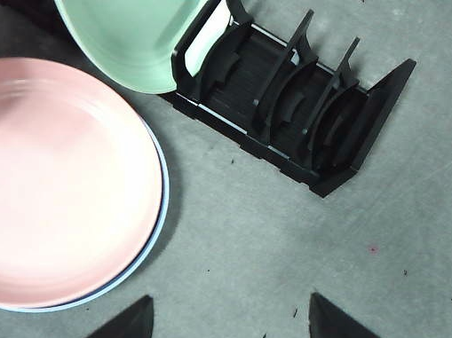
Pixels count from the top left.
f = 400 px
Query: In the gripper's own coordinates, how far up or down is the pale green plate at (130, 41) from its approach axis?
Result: Up: 8.4 centimetres
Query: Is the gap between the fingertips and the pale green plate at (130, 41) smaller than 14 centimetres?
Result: No
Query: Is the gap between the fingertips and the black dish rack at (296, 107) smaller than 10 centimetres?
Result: No
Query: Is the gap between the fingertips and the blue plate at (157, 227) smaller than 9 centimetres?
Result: No
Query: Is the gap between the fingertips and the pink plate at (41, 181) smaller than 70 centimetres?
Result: Yes
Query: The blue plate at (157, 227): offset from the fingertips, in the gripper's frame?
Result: Left: 6.2 centimetres, down: 6.2 centimetres, forward: 20.5 centimetres
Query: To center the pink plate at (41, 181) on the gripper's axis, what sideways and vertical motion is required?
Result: Left: 16.6 centimetres, down: 3.0 centimetres
